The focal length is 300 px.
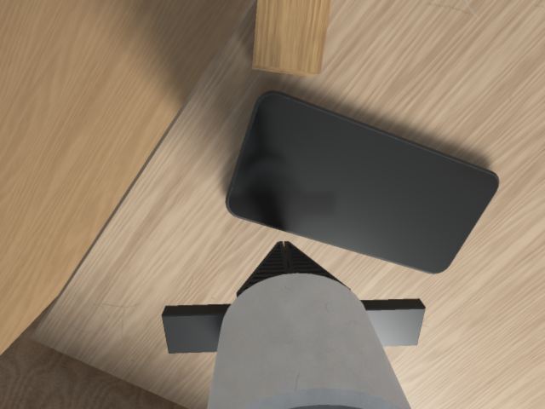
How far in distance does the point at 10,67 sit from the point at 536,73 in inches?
50.51

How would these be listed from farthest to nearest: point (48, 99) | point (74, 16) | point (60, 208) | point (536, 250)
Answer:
point (60, 208)
point (48, 99)
point (74, 16)
point (536, 250)

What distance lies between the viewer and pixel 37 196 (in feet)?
3.54

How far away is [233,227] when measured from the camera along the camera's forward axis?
7.17 inches

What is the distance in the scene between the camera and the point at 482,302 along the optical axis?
0.21 metres

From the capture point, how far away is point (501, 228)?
0.635 feet

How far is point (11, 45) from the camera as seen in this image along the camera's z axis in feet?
2.98

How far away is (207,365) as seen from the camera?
22.1 cm

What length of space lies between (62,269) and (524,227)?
56.69 inches

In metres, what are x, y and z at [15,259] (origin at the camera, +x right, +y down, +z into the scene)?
(-1.008, 0.216, 1.163)

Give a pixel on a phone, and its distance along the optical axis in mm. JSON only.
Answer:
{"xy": [355, 185], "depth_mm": 168}

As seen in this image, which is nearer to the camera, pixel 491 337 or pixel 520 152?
pixel 520 152

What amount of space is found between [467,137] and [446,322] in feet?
0.45

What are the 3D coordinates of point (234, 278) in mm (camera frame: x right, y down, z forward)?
(-25, 49, 195)

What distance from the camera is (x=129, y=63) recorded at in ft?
3.09

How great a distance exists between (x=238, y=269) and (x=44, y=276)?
4.497ft

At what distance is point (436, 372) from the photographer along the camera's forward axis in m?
0.24

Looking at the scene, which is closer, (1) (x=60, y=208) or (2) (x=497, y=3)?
(2) (x=497, y=3)

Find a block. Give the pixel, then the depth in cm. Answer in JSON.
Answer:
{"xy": [290, 36], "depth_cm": 12.1}
